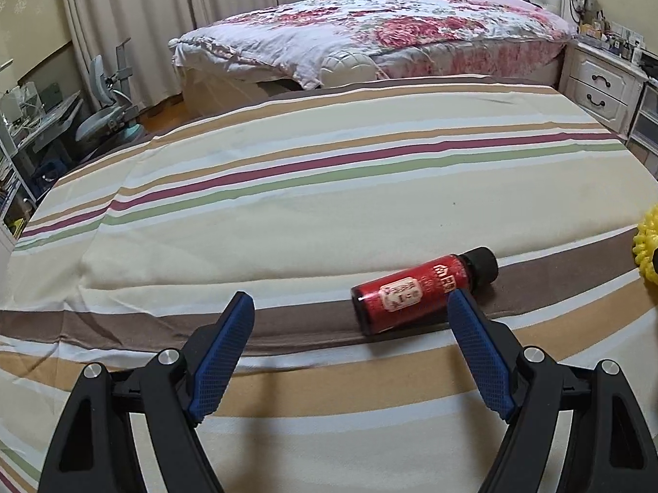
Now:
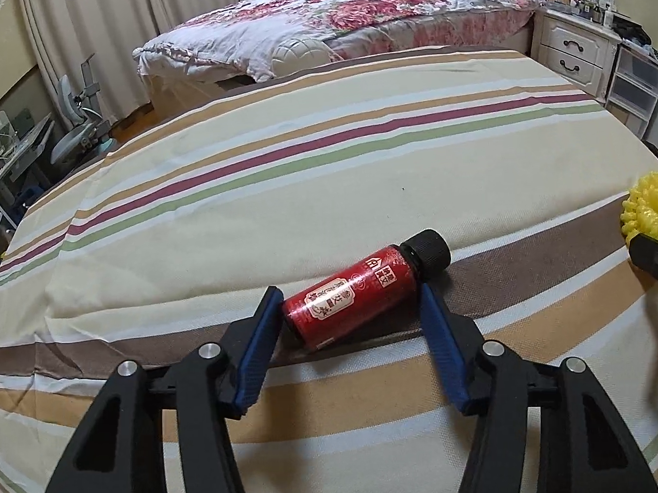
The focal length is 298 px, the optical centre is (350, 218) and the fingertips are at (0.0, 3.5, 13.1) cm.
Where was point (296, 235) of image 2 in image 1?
[361, 234]
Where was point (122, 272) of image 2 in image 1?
[174, 251]
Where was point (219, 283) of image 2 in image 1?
[284, 269]
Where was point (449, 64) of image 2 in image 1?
[492, 95]
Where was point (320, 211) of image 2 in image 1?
[382, 215]
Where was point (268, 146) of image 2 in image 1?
[329, 151]
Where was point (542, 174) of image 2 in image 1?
[570, 202]
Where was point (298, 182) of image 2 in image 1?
[359, 187]
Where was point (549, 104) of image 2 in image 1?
[578, 140]
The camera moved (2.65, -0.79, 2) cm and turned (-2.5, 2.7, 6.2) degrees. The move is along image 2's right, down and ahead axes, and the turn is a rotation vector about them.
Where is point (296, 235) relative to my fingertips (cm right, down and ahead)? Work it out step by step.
Match in image 1: (361, 234)
Lens distortion: small
With the camera's turn undone = (361, 234) rotated by (2.5, -2.7, -6.2) degrees = (348, 220)
Shift in x = 348 - 296 = 52 px
Pixels from centre = 348 - 350 = -2 px
Depth = (focal length * move right - pixels from centre * move ahead) / shift = (298 * 2.65 - (-2) * 2) / 52 = (789.7 - (-4)) / 52 = 793.7 / 52 = 15.3 cm
Right of the camera = (x - centre x) * depth / focal length = (296 - 350) * 15.3 / 298 = -2.8 cm
Down from the camera = (y - centre y) * depth / focal length = (235 - 218) * 15.3 / 298 = 0.9 cm
From the fingertips = (right, down, depth) - fingertips = (-2.8, 0.9, 15.3) - (0.0, 3.5, 13.1) = (-2.8, -2.6, 2.2) cm
If I closed now, would that point be between the fingertips? no
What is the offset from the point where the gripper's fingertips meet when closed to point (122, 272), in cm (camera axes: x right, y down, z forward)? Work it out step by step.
Match in image 1: (174, 251)
Lens distortion: too large to triangulate
Depth by eye ≈ 15.1 cm
Right of the camera ≈ -15.0 cm
Down from the camera ≈ 3.6 cm
From the fingertips = (right, down, depth) - fingertips = (-15.0, 3.6, 15.1) - (0.0, 3.5, 13.1) = (-15.0, 0.1, 2.0) cm
If I closed now, would that point be between the fingertips? no
